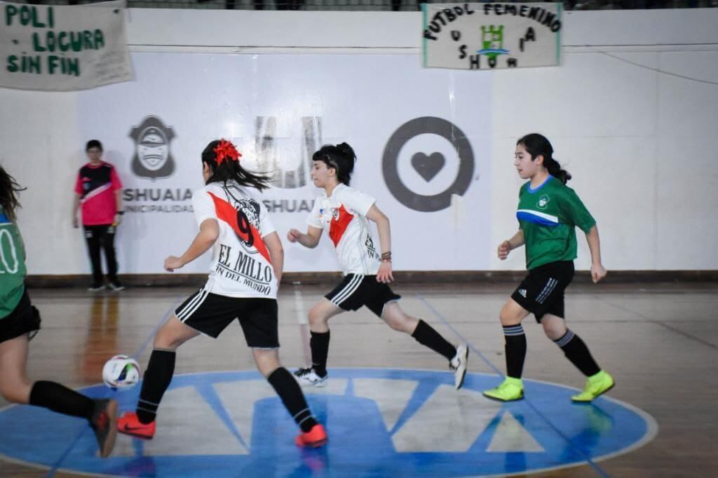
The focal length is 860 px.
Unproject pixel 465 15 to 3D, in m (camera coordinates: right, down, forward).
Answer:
(1.67, -3.50, 13.41)

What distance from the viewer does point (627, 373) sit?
7.27m

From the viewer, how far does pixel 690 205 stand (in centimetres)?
1374

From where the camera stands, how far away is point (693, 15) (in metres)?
13.5

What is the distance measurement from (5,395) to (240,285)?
1.38 m

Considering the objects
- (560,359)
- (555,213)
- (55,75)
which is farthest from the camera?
(55,75)

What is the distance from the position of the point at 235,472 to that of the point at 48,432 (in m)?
1.51

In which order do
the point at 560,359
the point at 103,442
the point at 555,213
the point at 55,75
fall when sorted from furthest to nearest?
the point at 55,75 → the point at 560,359 → the point at 555,213 → the point at 103,442

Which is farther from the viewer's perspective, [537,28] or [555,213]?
[537,28]

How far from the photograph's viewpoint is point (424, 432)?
5449 millimetres

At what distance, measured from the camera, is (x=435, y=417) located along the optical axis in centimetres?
579

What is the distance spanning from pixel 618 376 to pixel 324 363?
2.47 m

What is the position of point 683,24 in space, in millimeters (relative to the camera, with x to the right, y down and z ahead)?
(5133, -3395, 13547)

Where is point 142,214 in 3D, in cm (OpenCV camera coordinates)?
(-336, -39, 1330)

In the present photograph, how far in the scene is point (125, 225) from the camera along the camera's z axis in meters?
13.3

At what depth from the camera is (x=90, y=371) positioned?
7.28 m

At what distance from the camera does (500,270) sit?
45.2 feet

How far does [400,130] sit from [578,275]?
376 cm

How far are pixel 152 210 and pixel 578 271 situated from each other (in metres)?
6.84

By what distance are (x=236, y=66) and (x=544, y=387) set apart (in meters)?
8.29

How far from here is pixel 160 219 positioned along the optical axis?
13.3 m

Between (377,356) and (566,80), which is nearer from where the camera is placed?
(377,356)

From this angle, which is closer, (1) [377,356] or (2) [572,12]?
(1) [377,356]
